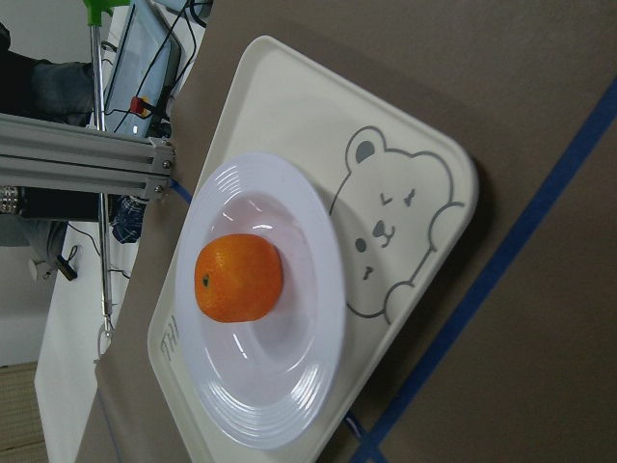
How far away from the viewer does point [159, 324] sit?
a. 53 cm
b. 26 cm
a.
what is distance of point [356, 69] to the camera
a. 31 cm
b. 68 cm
a.
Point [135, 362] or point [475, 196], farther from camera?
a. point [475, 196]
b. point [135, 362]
b.
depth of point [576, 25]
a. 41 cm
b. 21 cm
b.
